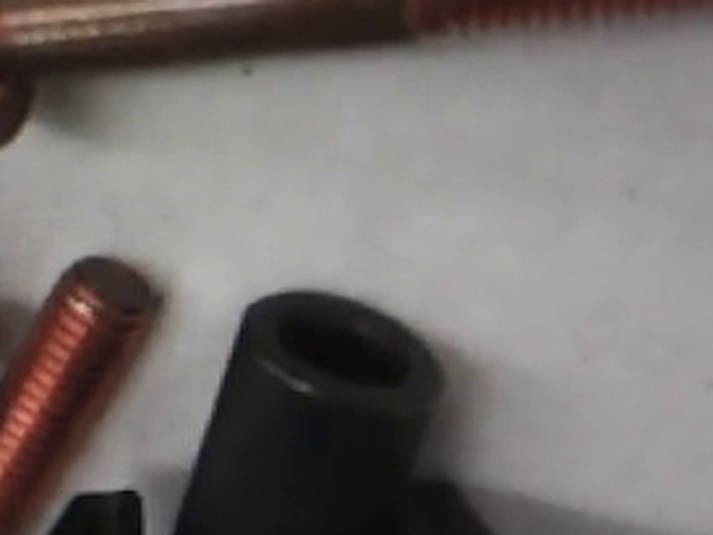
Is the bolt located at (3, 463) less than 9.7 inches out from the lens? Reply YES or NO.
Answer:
YES
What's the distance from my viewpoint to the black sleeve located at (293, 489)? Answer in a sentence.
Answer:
I'd estimate 4.1 inches.
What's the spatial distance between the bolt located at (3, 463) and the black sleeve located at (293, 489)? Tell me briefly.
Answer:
Roughly 1.1 inches.
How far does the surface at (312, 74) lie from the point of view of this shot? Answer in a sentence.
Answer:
The camera is 4.3 inches from the surface at (312, 74).
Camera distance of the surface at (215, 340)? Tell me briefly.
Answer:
Depth: 4.7 inches.
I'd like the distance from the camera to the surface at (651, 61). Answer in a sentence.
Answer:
It's about 4.1 inches away.
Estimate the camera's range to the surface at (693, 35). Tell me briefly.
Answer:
Maybe 4.1 inches.
